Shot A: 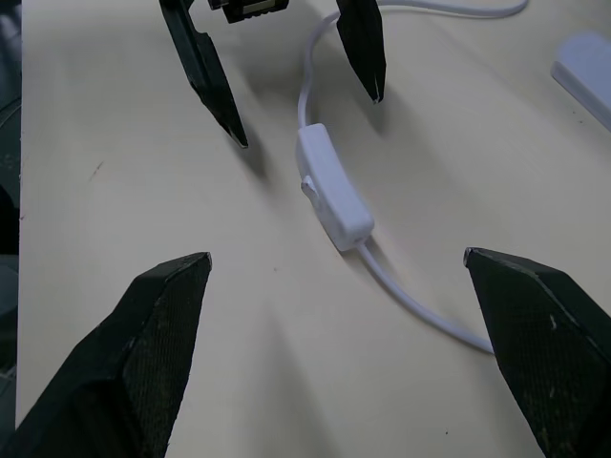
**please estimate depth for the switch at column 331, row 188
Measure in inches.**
6.5

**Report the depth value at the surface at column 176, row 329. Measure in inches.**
3.0

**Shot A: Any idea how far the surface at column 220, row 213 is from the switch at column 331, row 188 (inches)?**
2.5

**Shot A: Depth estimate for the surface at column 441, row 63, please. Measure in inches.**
10.1

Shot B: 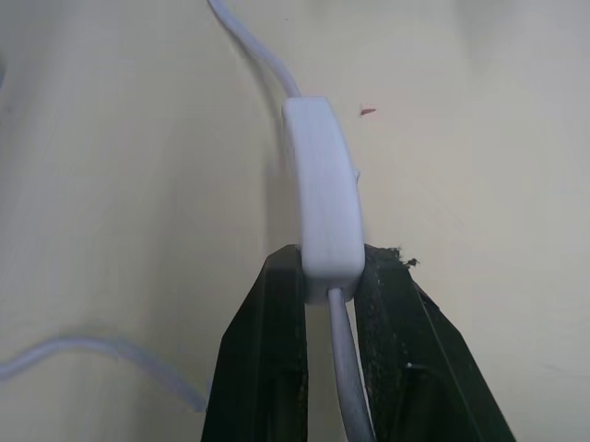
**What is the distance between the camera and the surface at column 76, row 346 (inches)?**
4.7

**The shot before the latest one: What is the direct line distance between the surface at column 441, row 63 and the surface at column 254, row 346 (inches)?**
8.8

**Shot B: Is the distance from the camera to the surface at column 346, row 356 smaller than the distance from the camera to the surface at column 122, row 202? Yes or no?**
Yes.

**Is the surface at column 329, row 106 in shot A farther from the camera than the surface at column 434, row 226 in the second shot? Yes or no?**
Yes.

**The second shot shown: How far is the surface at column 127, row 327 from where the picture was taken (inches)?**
4.8

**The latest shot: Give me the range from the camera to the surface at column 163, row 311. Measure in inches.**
4.9

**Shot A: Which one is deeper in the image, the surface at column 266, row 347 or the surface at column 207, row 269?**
surface at column 266, row 347

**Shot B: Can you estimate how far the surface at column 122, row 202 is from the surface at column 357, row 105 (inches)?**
4.1

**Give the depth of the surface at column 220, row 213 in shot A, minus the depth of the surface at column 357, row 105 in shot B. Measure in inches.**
1.6

